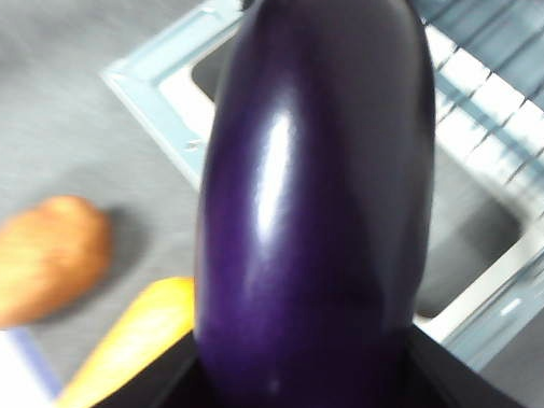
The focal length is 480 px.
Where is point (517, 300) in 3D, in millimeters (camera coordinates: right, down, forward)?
(152, 60, 292)

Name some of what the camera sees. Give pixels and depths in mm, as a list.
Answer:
- sweet potato (41,261): 287 mm
- eggplant (316,215): 77 mm

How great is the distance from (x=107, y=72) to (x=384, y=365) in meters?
0.360

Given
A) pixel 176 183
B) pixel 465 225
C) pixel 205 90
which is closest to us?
pixel 465 225

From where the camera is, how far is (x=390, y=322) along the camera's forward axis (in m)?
0.086

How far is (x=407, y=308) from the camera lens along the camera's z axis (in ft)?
0.300

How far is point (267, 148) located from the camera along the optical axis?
0.078 m

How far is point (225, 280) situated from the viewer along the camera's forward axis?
8.2 centimetres

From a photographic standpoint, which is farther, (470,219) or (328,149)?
(470,219)

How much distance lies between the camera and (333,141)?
0.078 meters

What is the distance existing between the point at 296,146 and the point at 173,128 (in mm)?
300

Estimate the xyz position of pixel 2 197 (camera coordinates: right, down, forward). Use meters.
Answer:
(-0.191, -0.004, 0.360)

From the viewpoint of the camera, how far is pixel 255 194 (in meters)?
0.079

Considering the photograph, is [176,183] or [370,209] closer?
[370,209]

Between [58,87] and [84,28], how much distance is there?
56mm

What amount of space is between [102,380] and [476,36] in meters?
0.309

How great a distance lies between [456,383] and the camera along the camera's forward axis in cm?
8.3

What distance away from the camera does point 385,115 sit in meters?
0.083
